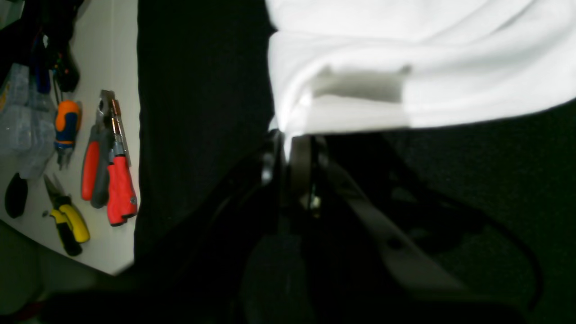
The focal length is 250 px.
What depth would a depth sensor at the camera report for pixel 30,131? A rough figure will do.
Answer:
The depth is 44 centimetres.
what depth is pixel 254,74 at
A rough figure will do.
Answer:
About 22 centimetres.
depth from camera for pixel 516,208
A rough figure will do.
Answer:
Pixel 516,208 sits about 13 centimetres away.
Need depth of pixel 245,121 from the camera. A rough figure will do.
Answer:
It's roughly 22 centimetres from the lens.
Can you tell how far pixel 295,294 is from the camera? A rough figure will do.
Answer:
The camera is 19 centimetres from pixel 295,294.
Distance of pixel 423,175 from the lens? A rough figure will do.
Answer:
Maybe 14 centimetres.
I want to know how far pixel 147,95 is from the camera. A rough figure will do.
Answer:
Approximately 31 centimetres.
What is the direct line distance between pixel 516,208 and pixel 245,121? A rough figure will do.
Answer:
Looks like 20 centimetres.
